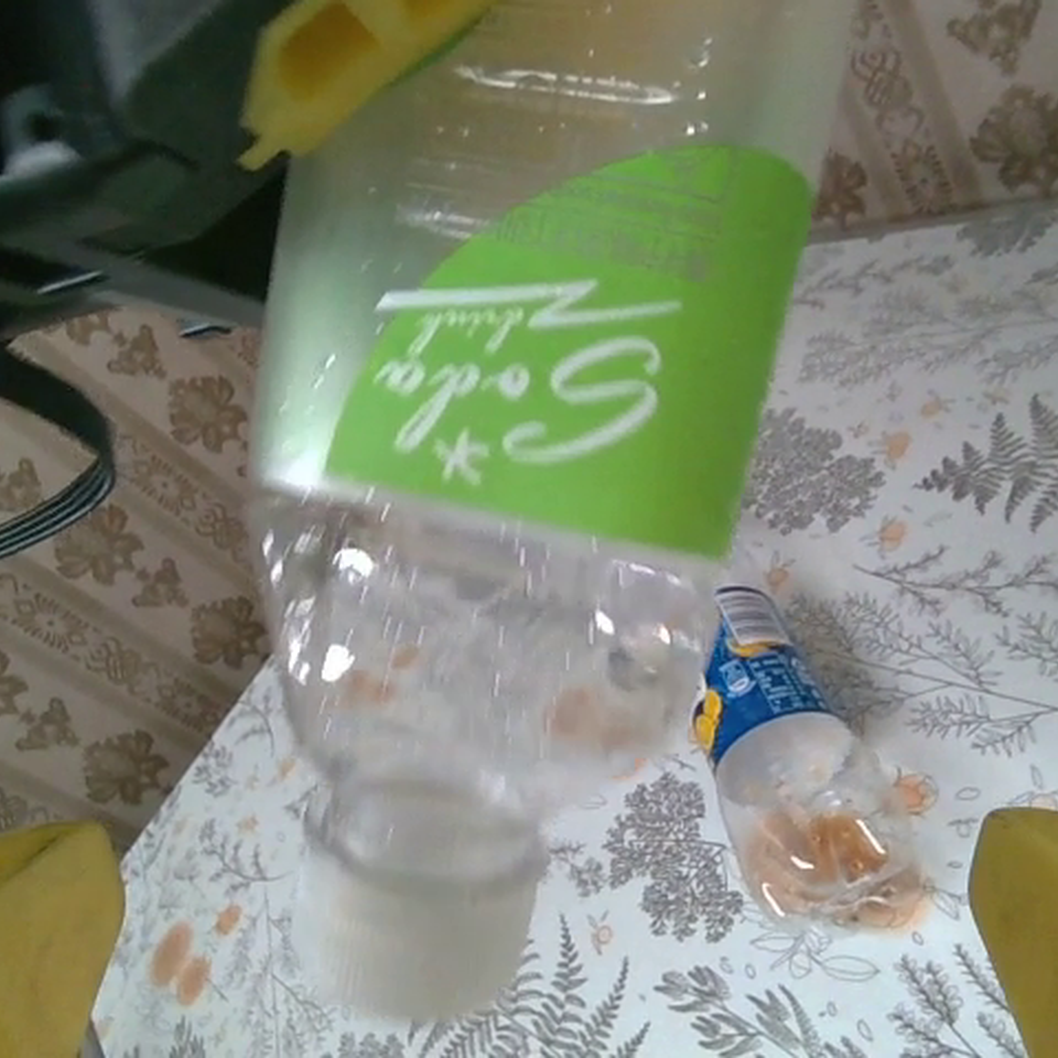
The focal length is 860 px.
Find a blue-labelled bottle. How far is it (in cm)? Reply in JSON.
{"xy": [810, 803], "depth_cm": 33.5}
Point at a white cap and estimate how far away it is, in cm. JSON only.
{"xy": [393, 948], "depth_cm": 9.0}
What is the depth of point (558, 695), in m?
0.088
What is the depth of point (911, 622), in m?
0.384
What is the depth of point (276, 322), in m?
0.092
